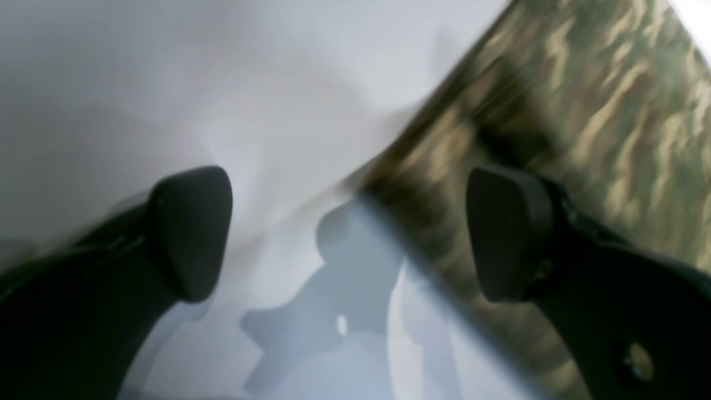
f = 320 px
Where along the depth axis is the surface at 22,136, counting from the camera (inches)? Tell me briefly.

The camera is separated from the surface at 22,136 by 3.6 in.

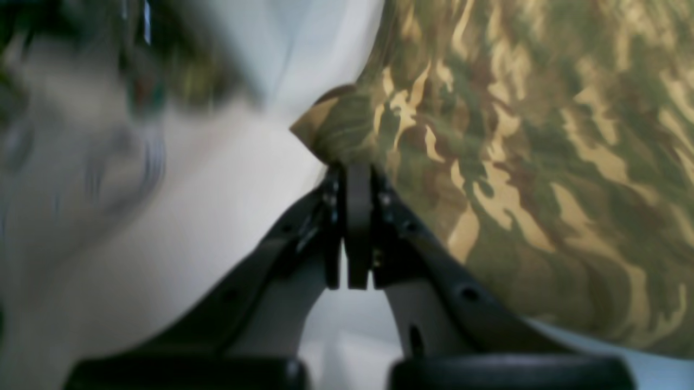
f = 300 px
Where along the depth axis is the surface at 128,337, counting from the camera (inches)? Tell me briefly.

The camera is separated from the surface at 128,337 by 10.6 in.

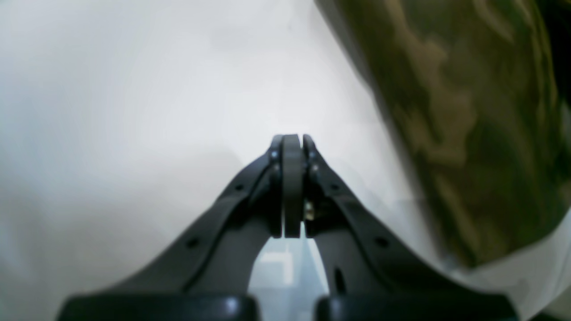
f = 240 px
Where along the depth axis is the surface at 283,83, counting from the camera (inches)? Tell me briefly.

The camera is separated from the surface at 283,83 by 6.2 in.

